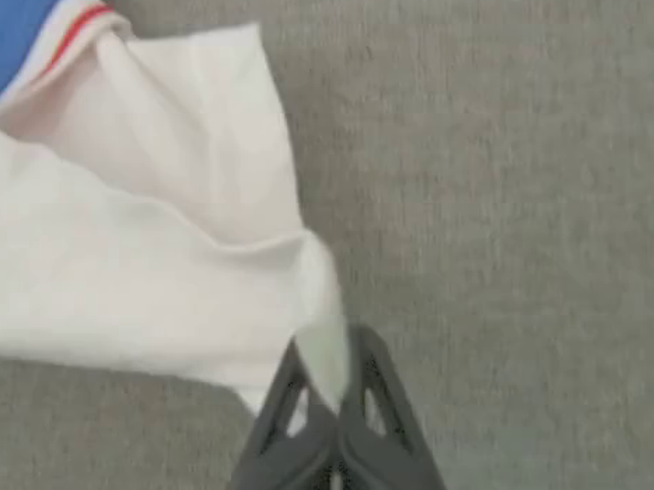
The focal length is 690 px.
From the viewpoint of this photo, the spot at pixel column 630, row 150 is 6.3 inches away.
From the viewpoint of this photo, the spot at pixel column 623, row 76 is 6.5 inches away.
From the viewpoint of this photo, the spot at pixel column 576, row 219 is 6.3 inches away.
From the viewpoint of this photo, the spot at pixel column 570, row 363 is 6.0 inches away.
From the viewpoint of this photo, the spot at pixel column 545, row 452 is 5.8 inches away.
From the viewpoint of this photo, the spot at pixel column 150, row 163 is 7.2 inches away.
